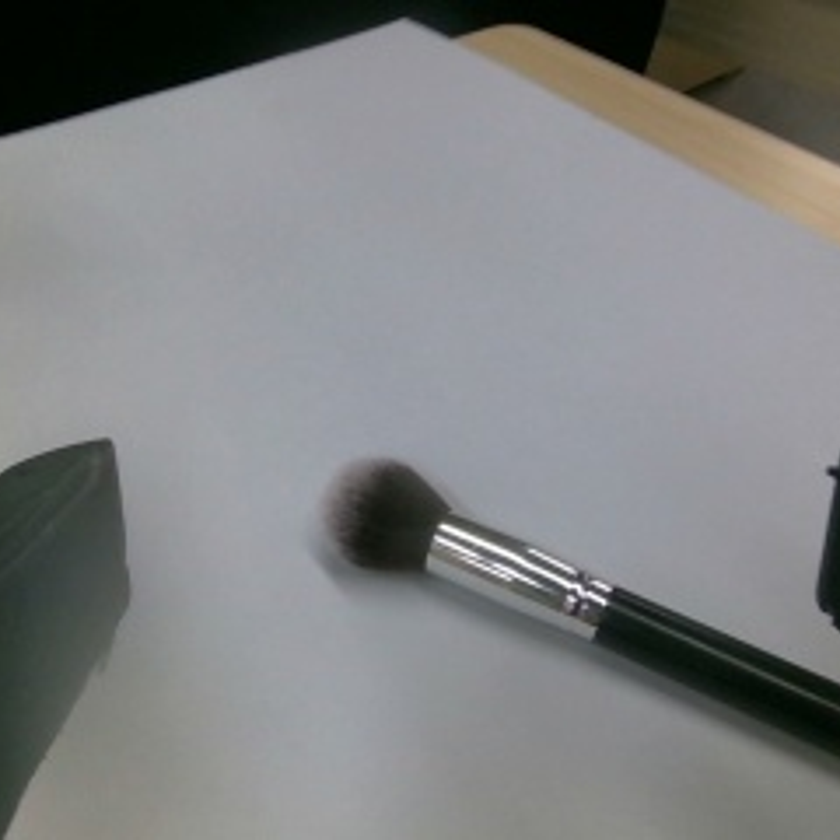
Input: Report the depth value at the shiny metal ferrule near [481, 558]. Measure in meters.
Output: roughly 0.21 meters
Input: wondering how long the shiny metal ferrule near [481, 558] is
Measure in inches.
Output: roughly 2 inches
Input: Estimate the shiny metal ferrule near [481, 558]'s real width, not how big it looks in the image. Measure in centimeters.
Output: roughly 2 centimeters
